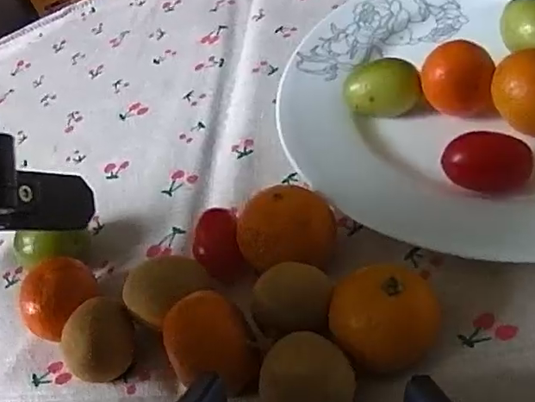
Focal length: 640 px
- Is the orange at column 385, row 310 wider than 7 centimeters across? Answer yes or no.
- No.
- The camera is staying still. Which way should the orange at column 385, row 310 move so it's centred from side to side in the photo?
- Left.
